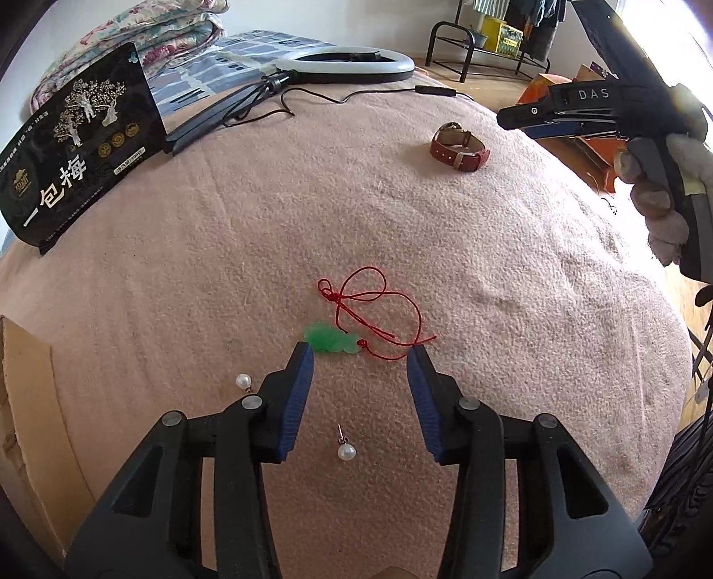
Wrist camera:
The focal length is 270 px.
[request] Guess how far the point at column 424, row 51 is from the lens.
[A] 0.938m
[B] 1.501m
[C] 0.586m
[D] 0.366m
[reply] B
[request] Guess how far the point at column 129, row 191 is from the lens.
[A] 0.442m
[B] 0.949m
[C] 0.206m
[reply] C
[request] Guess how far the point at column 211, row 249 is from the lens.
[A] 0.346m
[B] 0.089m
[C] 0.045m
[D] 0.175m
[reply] D
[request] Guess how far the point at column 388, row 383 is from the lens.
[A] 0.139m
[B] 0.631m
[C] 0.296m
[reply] A
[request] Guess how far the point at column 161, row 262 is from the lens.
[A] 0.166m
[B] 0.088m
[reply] A
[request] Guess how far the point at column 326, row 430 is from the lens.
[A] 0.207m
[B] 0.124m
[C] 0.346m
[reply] B
